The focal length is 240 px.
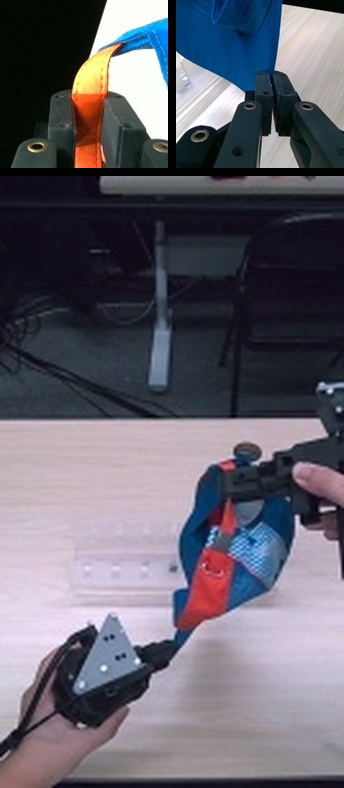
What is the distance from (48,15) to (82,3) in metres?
0.191

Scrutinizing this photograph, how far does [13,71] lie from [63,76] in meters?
0.277

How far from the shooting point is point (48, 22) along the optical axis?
119.0 centimetres

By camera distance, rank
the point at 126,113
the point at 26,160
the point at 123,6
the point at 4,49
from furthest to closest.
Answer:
the point at 4,49 → the point at 123,6 → the point at 126,113 → the point at 26,160

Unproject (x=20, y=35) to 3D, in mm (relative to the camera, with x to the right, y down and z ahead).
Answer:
(-313, -236, 1146)

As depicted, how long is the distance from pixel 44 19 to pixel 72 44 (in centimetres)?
20.1

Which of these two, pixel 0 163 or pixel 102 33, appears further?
pixel 0 163

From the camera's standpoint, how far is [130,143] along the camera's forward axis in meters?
0.079

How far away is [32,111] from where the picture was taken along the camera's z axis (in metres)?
1.284

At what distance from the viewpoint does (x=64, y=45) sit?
1260mm

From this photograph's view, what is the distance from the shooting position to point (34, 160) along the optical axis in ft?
0.214

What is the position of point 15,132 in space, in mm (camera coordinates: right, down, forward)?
(-378, 268, 1274)

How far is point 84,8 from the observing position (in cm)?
125.1

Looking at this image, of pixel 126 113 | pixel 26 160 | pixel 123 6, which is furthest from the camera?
pixel 123 6

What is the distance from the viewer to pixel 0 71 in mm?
1150

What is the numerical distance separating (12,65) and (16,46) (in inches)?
3.94

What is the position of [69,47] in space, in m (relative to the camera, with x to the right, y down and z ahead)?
(-0.082, -0.194, 1.276)

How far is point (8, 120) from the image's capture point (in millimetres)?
1237

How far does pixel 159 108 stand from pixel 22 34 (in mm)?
884

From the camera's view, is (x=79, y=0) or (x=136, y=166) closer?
(x=136, y=166)

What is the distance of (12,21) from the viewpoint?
111.4cm
